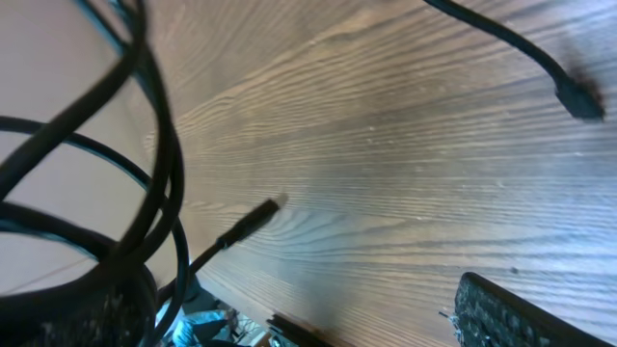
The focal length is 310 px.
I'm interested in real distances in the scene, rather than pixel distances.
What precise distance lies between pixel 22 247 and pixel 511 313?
0.856 meters

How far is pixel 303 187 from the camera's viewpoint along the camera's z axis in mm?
347

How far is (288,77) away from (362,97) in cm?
8.8

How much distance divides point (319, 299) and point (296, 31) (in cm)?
31.8

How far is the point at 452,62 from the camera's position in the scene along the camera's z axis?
19.0 centimetres

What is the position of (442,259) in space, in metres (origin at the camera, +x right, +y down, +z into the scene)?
(0.108, 0.069, 0.245)

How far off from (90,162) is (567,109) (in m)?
0.845

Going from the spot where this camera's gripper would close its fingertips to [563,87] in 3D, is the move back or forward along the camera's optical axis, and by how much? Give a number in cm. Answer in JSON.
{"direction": "forward", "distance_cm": 6.1}

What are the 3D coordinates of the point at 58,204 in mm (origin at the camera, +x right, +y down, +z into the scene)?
(-541, 73, 678)

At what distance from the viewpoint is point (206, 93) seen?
1.424ft

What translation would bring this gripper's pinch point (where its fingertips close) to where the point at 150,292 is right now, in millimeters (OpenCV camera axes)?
(-47, 2, 0)

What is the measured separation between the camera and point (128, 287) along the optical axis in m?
0.083

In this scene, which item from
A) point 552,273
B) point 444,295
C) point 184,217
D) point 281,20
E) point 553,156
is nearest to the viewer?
point 553,156

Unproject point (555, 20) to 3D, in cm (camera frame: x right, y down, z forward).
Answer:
(12.0, -7.3, 15.0)

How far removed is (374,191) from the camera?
272 mm

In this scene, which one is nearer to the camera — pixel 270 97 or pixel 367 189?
pixel 367 189

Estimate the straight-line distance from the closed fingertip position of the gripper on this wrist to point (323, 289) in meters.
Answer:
0.318

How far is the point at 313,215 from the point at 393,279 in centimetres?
10.6

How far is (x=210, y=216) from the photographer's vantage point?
59.7cm

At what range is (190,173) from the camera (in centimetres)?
59.8

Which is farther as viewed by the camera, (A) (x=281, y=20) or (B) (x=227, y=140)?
(B) (x=227, y=140)

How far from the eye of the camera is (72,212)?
2.274 ft

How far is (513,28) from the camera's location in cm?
16.2

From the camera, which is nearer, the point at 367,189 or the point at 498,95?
the point at 498,95

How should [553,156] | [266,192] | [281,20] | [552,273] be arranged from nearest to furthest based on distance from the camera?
1. [553,156]
2. [552,273]
3. [281,20]
4. [266,192]

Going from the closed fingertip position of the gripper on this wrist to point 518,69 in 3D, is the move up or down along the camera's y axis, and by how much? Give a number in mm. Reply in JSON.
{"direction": "up", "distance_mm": 90}

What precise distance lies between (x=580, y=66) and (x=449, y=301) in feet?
0.620
